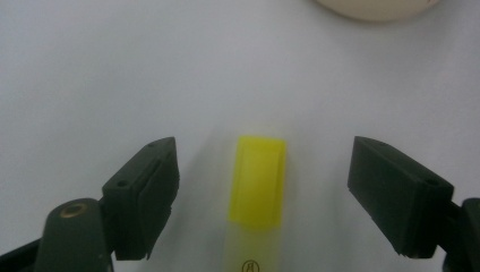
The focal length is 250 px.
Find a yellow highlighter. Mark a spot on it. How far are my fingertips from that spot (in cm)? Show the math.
Where the fingertips would meet: pixel (261, 152), depth ~ 11.4 cm
Yellow highlighter: pixel (253, 240), depth ~ 10.5 cm
Ahead = object depth - fingertip depth = 10.5 - 11.4 = -0.9 cm
Right of the fingertips ~ -0.4 cm
Down from the fingertips ~ 3.7 cm
Straight-line distance = sqrt(ahead**2 + right**2 + down**2) = sqrt((-0.9)**2 + (-0.4)**2 + 3.7**2) = 3.8 cm
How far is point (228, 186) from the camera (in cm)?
12.3
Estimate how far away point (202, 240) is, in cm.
11.7
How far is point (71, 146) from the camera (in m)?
0.126
